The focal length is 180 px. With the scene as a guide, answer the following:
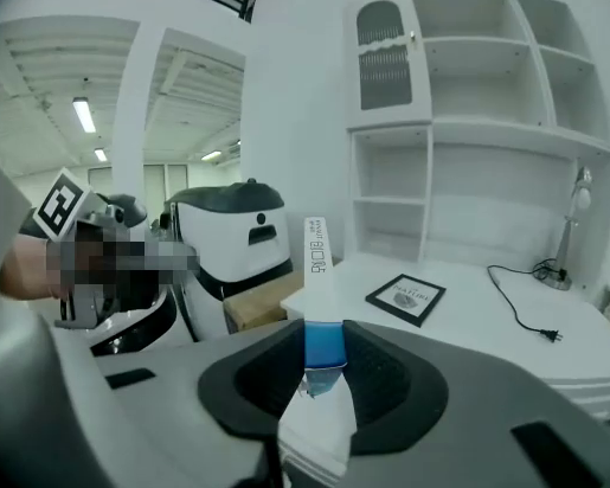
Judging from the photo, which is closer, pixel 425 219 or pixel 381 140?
pixel 425 219

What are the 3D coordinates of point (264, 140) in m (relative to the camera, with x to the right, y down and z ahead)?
(-0.314, -0.765, 1.206)

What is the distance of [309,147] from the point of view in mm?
975

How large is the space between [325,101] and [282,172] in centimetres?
52.5

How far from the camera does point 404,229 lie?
75.4 centimetres

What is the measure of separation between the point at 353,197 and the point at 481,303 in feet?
1.78

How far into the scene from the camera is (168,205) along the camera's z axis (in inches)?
32.08

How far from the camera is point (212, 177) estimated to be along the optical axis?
608.7 cm

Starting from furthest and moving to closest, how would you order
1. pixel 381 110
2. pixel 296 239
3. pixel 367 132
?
pixel 296 239 > pixel 367 132 > pixel 381 110

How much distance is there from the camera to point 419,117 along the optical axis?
0.40m

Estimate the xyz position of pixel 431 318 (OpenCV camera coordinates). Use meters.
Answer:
(0.289, 0.178, 0.341)

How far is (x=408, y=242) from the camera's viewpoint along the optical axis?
2.433ft

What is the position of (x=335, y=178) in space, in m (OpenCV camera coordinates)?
(0.163, -0.357, 0.917)

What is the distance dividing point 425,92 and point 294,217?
961mm

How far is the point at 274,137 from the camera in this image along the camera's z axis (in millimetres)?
1140

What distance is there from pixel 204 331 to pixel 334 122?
130.1 centimetres

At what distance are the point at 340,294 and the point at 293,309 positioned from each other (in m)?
0.14

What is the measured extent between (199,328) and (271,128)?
134.1 cm

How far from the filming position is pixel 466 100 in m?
0.42

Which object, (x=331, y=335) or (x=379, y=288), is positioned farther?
(x=379, y=288)

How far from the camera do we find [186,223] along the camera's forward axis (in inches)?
28.05

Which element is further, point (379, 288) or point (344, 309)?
point (379, 288)

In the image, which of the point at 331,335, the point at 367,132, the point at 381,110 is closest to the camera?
the point at 331,335
